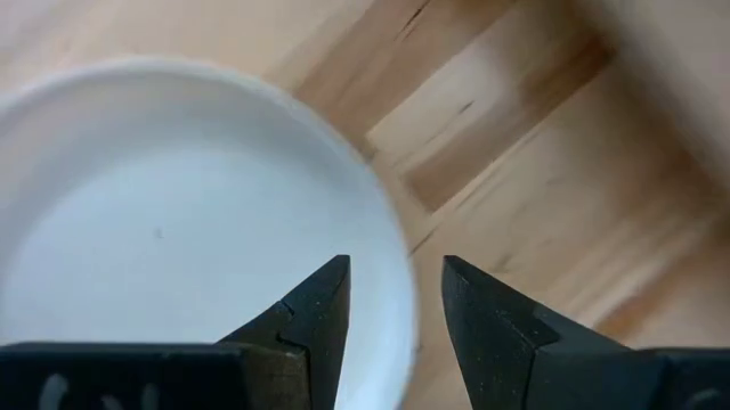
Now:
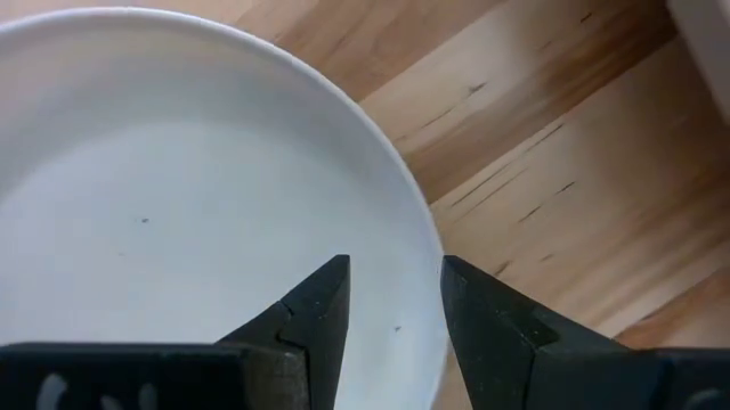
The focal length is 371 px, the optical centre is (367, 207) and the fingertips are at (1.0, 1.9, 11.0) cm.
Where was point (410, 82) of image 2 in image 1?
[410, 108]
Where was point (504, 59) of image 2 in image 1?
[487, 80]
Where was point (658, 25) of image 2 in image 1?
[605, 46]
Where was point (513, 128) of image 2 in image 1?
[501, 136]
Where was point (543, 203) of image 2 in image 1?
[534, 196]
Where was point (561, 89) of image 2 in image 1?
[538, 100]
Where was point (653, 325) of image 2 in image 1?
[635, 304]
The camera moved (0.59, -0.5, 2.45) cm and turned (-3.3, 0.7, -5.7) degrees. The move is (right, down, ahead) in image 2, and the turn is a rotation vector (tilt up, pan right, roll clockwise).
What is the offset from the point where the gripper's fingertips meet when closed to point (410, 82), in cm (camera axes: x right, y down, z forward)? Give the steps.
Same point in image 1: (410, 108)
Lens distortion: small
Corrected for the turn = (410, 108) rotated by (3.3, -0.7, 5.7) degrees = (417, 90)
Parallax in y = 90 - 82 = 8 px, too small to triangulate
Estimated depth ~ 13.4 cm
Right of the camera = (x - centre x) * depth / focal length = (410 - 367) * 13.4 / 371 = 1.6 cm
Down from the camera = (y - centre y) * depth / focal length = (82 - 207) * 13.4 / 371 = -4.5 cm
Offset = (right, down, depth) - fingertips = (1.6, -4.5, 13.4) - (1.0, 1.9, 11.0) = (0.6, -6.4, 2.4) cm
Between the fingers? no
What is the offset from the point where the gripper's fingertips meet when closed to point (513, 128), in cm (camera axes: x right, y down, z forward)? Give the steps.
Same point in image 1: (501, 136)
Lens distortion: small
Corrected for the turn = (501, 136) rotated by (3.3, -0.7, 5.7) degrees = (505, 128)
Parallax in x = 505 - 513 = -8 px, too small to triangulate
Estimated depth ~ 13.9 cm
Right of the camera = (x - centre x) * depth / focal length = (513 - 367) * 13.9 / 371 = 5.5 cm
Down from the camera = (y - centre y) * depth / focal length = (128 - 207) * 13.9 / 371 = -3.0 cm
Offset = (right, down, depth) - fingertips = (5.5, -3.0, 13.9) - (1.0, 1.9, 11.0) = (4.5, -4.9, 2.9) cm
Between the fingers? no
